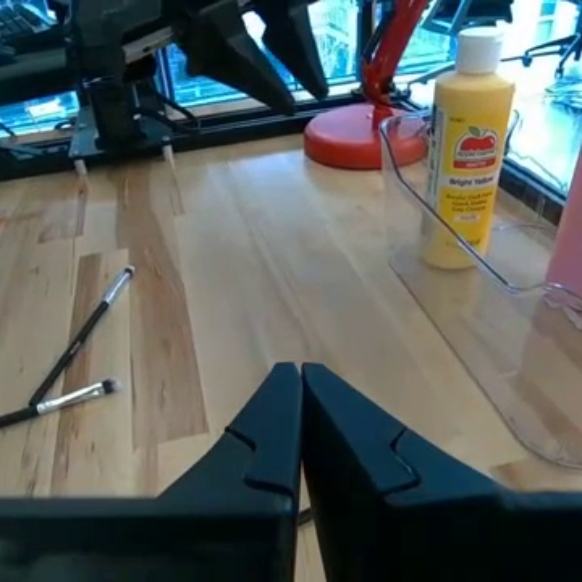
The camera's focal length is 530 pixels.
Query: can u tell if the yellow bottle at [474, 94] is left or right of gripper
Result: I'm going with right.
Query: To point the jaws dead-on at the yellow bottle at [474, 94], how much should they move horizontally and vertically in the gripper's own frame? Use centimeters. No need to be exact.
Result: It's 13 cm right and 6 cm up.
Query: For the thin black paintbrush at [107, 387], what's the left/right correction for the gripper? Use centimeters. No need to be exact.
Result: I'd say 10 cm left.
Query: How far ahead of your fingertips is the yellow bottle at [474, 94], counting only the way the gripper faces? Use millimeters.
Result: Around 253 mm to go.
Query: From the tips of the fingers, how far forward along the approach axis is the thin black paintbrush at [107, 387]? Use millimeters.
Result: Close to 192 mm.
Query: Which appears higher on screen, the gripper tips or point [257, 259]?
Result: Point [257, 259] is higher in the picture.
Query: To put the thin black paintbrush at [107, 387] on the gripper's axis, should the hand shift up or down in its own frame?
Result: Move the gripper down.
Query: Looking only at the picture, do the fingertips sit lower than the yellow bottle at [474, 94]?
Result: Yes.
